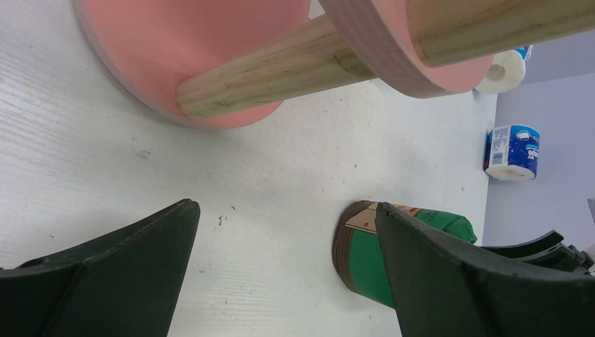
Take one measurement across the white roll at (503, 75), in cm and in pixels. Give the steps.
True size: about 9.4 cm
Opposite edges: (493, 92), (518, 52)
Size in the image = sqrt((518 - 493)^2 + (92 - 52)^2) = 47 px
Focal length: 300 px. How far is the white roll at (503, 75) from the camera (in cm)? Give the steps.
Distance = focal length * true size / size in the image = 300 * 9.4 / 47 = 60.0 cm
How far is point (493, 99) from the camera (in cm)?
82.6
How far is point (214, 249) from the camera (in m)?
0.258
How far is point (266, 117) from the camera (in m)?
0.295
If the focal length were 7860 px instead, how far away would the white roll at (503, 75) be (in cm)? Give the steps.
Distance = focal length * true size / size in the image = 7860 * 9.4 / 47 = 1572.0 cm
